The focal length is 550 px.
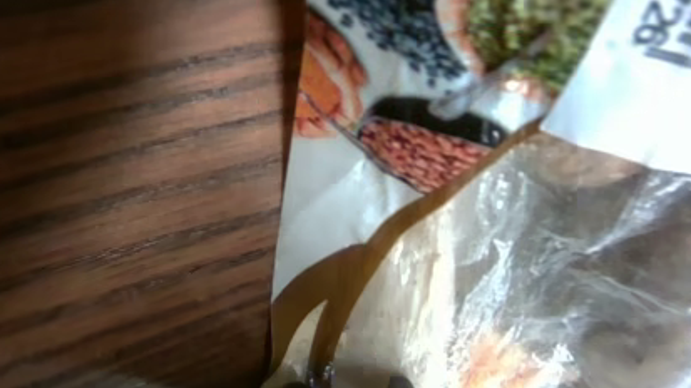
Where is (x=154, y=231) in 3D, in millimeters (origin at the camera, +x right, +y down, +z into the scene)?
(-23, 5, 64)

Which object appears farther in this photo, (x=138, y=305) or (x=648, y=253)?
(x=648, y=253)

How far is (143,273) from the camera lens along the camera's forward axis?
6.6 cm

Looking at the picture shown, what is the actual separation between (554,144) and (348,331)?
0.041 metres

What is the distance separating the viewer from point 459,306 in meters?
0.090

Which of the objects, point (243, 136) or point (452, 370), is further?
point (452, 370)

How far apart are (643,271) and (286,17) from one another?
74mm

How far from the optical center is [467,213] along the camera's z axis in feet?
0.269

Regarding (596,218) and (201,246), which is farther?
(596,218)

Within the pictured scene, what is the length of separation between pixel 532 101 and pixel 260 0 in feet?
0.128

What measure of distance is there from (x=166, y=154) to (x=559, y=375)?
3.45 inches

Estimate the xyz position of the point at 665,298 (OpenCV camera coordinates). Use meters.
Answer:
(0.056, 0.018, 0.097)

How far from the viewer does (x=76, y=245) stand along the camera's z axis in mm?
60

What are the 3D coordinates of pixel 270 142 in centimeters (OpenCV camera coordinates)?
(-0.9, -0.6, 6.8)

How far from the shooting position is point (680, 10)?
0.072 meters

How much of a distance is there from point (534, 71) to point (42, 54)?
58 mm

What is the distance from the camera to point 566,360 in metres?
0.106

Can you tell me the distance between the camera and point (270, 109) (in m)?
0.066

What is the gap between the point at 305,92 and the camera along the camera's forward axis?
0.068 meters

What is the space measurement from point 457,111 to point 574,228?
0.104 ft

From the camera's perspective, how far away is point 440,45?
2.69 inches
